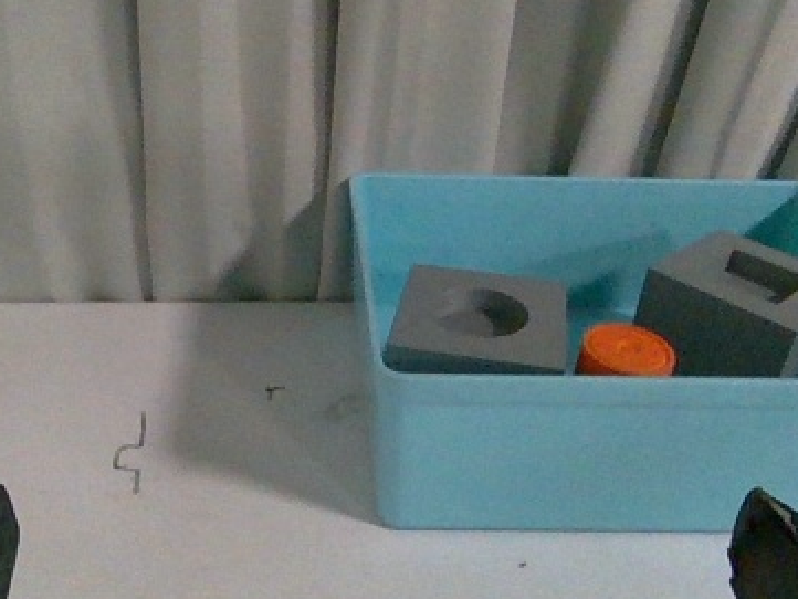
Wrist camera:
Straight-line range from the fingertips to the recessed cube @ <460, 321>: 39.5 centimeters.
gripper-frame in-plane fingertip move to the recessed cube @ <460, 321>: Right 9.3 centimeters and down 17.7 centimeters.
